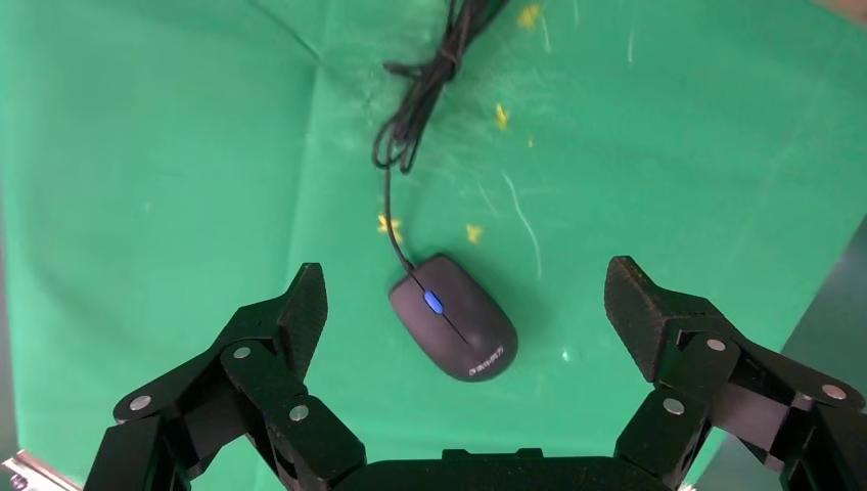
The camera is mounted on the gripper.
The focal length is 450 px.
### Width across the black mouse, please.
2 inches.

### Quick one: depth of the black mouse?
12 inches.

